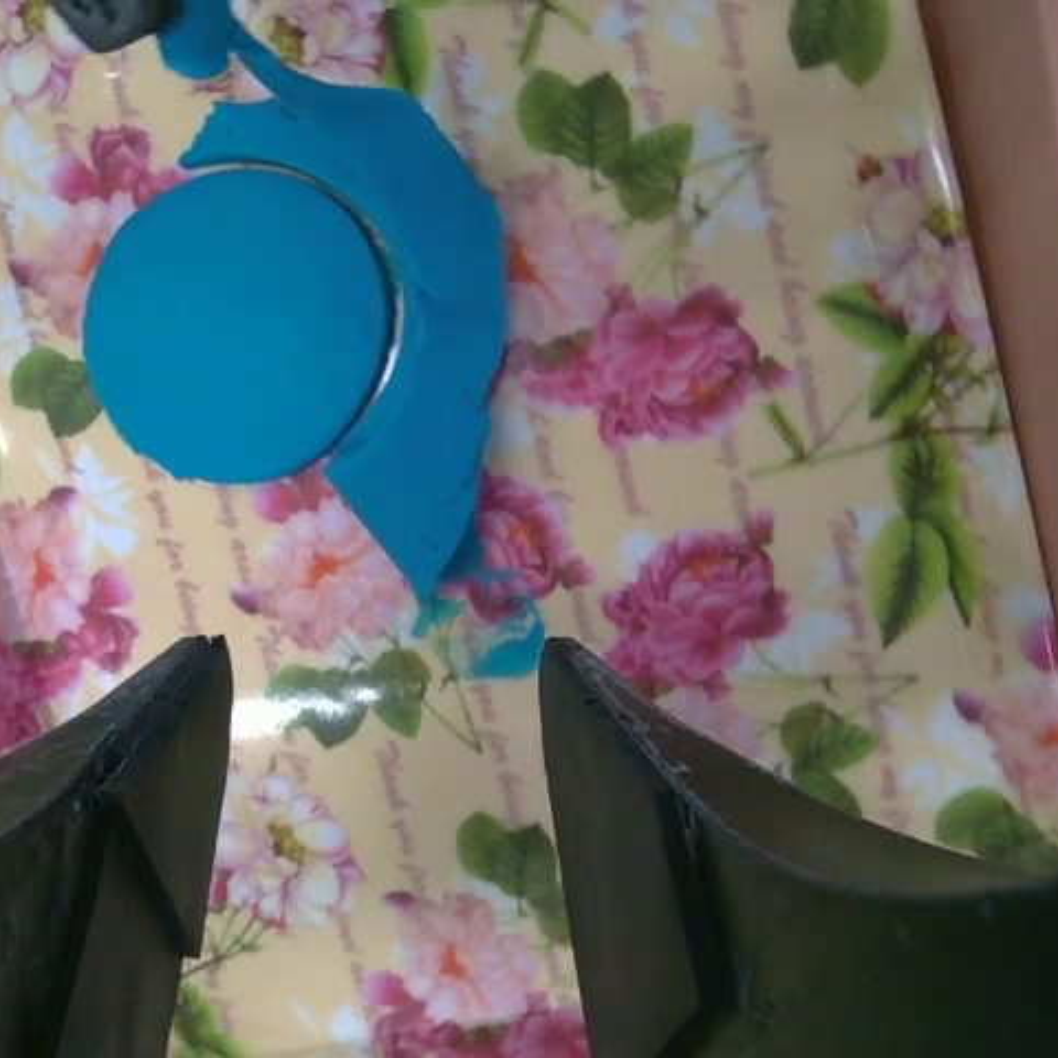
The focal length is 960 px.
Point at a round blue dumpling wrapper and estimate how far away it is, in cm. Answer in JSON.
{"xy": [236, 307], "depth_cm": 19.3}
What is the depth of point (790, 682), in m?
0.189
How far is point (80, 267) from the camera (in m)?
0.203
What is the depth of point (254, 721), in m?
0.210
